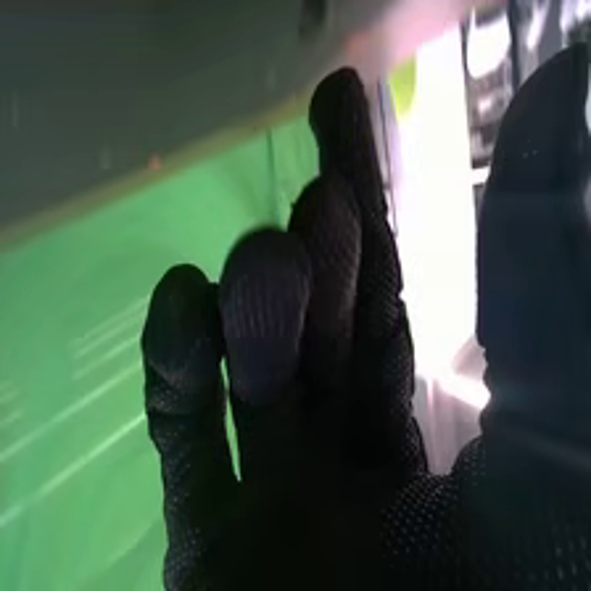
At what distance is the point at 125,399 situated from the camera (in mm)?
1093

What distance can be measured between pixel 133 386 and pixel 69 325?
0.231m

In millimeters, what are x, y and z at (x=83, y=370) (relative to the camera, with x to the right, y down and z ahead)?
(-745, 150, 1022)

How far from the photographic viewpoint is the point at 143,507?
1.161 meters

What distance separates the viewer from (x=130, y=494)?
112.9cm

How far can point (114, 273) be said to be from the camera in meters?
1.030

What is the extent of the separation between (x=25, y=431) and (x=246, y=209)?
0.871 metres

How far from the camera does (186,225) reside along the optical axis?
44.60 inches

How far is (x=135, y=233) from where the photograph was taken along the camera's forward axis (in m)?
1.050

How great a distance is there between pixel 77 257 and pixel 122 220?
5.90 inches

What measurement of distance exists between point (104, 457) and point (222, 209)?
2.217 ft

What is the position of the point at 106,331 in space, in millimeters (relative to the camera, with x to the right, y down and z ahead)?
(-673, 74, 1040)

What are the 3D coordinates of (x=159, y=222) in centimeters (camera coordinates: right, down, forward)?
(-50.7, -14.5, 108.5)

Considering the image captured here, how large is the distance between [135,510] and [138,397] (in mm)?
256

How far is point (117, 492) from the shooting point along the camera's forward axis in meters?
1.106

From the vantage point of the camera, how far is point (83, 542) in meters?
1.060

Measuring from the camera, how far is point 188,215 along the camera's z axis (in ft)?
3.728

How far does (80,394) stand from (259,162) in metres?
0.827
